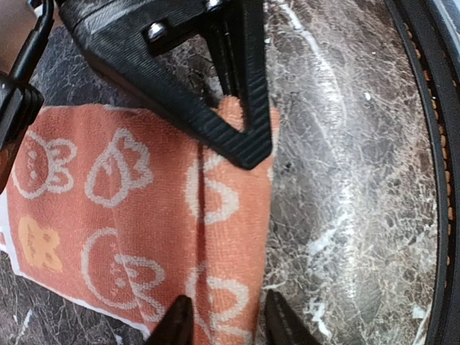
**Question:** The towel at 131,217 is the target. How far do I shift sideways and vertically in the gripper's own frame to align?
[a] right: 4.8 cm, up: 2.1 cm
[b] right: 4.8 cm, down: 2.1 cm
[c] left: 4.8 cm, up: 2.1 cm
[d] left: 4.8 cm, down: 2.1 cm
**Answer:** [c]

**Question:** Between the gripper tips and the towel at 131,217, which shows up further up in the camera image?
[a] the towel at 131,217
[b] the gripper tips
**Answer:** [a]

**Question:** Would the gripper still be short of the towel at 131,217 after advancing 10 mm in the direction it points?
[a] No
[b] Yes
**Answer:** [b]

